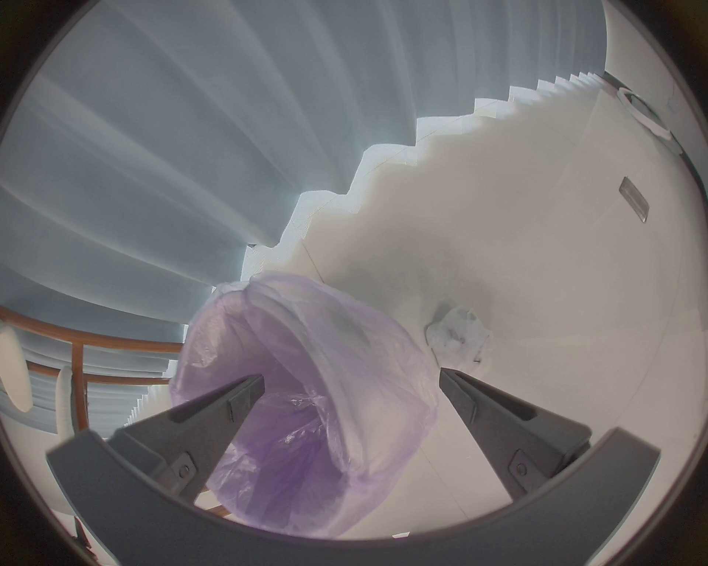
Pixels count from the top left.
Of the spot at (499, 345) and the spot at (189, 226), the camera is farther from the spot at (189, 226).
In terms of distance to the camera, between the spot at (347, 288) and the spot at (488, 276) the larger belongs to the spot at (347, 288).
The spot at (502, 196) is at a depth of 29.1 centimeters.
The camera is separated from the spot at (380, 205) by 38.4 centimeters.
